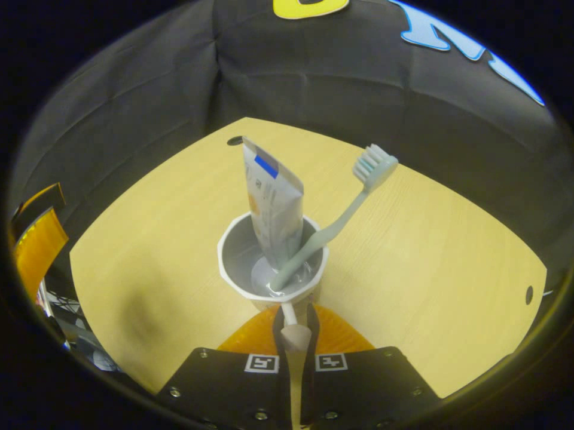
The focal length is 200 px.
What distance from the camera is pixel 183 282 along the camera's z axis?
0.23 metres

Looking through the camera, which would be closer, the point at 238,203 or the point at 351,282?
the point at 351,282

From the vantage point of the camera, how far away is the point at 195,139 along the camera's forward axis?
33.77 inches

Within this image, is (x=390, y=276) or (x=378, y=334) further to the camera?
(x=390, y=276)

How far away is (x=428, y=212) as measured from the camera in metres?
0.26

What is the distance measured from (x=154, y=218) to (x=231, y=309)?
0.866 ft

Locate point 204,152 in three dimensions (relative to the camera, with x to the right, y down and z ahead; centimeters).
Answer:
(-22.3, -19.8, 48.1)

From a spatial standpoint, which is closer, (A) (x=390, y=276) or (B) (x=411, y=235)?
(A) (x=390, y=276)

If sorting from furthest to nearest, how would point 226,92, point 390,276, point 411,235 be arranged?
point 226,92, point 411,235, point 390,276

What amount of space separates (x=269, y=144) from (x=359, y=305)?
43.0 cm

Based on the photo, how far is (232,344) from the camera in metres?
0.07

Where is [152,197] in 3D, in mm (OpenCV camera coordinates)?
(-311, -54, 379)

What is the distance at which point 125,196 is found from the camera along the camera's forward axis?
421 millimetres

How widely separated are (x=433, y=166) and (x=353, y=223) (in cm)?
26.9

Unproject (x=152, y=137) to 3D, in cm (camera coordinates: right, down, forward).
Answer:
(-78.1, -54.0, 87.0)

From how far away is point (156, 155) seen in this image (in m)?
0.93

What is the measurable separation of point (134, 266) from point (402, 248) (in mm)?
427

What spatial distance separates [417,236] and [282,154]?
12.64 inches

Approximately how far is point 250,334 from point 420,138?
18.01 inches

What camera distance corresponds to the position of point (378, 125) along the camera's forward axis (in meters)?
0.38

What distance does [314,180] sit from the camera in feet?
1.11

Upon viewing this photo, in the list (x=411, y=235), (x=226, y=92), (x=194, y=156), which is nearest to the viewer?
(x=411, y=235)

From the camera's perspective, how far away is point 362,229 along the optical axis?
25.9 cm
